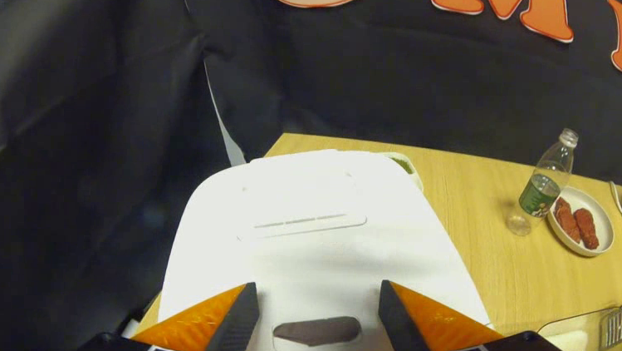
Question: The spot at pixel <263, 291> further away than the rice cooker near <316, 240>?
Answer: no

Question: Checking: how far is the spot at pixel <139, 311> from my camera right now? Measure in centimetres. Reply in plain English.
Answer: The z-distance from the camera to the spot at pixel <139, 311> is 65.0 centimetres.

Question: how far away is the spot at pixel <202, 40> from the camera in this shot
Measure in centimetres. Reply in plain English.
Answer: The distance between the lens and the spot at pixel <202, 40> is 72.6 centimetres.

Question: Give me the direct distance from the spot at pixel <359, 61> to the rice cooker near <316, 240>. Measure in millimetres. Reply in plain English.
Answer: The spot at pixel <359, 61> and the rice cooker near <316, 240> sit about 558 millimetres from each other.

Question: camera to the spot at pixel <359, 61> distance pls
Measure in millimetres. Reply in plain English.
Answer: The range from the camera to the spot at pixel <359, 61> is 591 millimetres.

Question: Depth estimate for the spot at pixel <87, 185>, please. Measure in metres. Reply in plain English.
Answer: Along the camera's viewing axis, the spot at pixel <87, 185> is 0.487 metres out.

